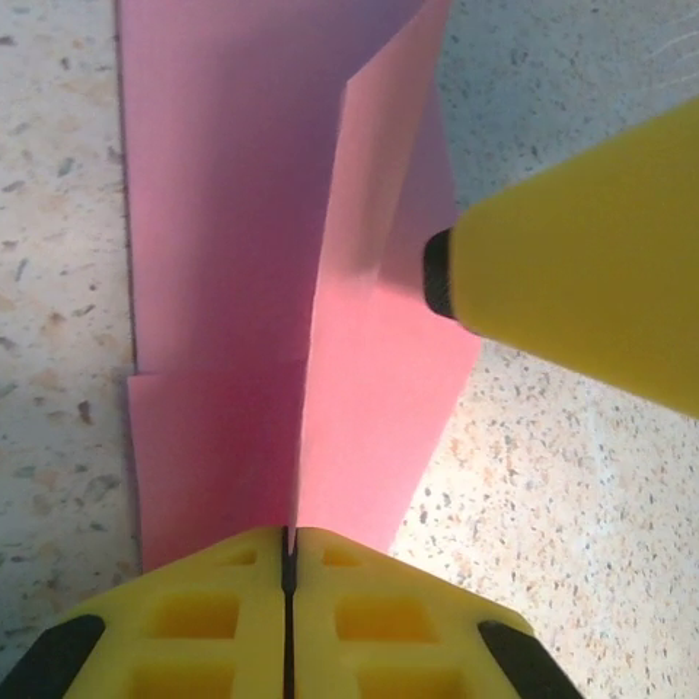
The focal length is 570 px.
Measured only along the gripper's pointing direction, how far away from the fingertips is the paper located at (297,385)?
Around 3.0 centimetres.
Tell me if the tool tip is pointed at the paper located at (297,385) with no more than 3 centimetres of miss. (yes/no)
Yes.
